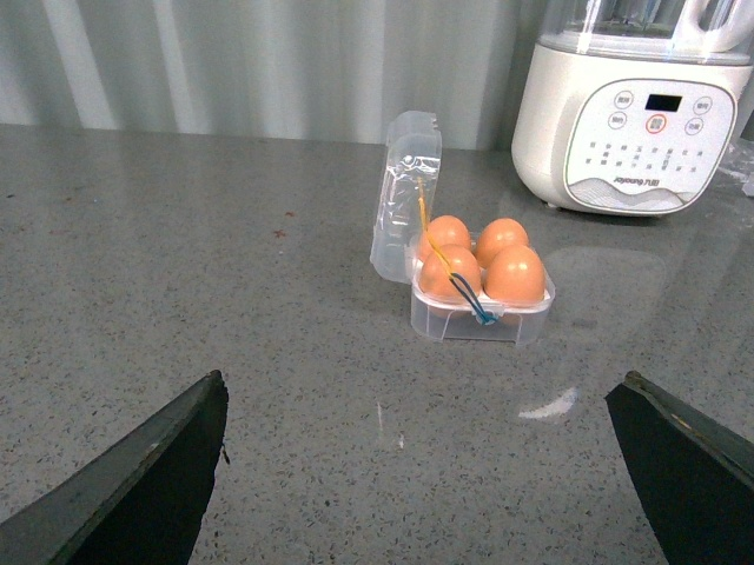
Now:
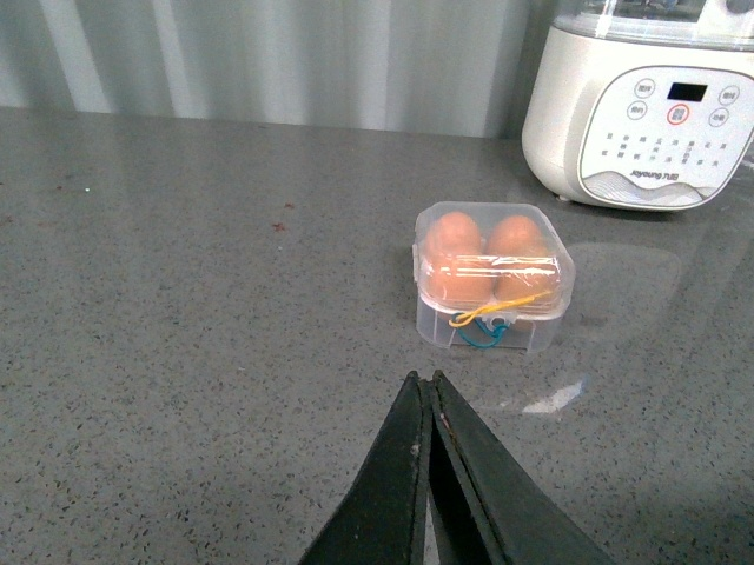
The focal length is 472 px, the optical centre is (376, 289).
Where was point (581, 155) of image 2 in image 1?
[566, 163]
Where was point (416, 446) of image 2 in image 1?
on the gripper
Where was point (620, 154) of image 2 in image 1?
[603, 162]
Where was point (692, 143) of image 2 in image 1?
[670, 150]
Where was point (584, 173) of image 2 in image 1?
[570, 180]
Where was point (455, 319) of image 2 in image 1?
[446, 313]
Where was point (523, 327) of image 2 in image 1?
[511, 321]
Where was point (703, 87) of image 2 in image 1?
[678, 98]
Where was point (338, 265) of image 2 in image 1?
[336, 268]
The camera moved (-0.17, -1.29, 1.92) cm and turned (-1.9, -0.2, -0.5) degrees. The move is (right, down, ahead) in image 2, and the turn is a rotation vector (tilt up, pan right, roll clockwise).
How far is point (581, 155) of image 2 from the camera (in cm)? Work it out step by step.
In image 1: (566, 163)
Lens distortion: small
Without the rotation = (566, 163) rotated by (1.9, 0.2, 0.5) degrees = (571, 148)
Shift in x = 571 - 581 = -10 px
Pixels from centre = 571 - 376 = 195 px
Depth = (focal length · move right - pixels from centre · move ahead) / shift = (472 · (-0.17) - 195 · 1.92) / (-10) = (-80.24 - 374.4) / (-10) = -454.64 / (-10) = 45.5 cm
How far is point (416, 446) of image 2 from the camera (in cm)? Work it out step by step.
In image 1: it moves with the camera, so can't triangulate
Estimated depth ≈ 7.5 cm
